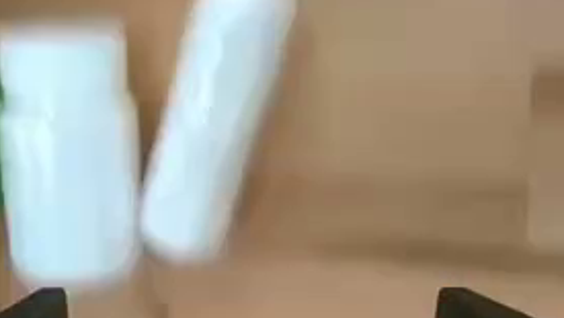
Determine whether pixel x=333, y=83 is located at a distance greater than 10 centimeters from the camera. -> Yes.
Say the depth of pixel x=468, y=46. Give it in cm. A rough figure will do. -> Close to 17 centimeters.
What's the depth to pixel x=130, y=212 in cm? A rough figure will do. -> It's roughly 19 centimeters from the lens.
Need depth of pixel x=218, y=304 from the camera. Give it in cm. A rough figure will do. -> The depth is 21 centimeters.
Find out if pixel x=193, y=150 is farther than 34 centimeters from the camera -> No.
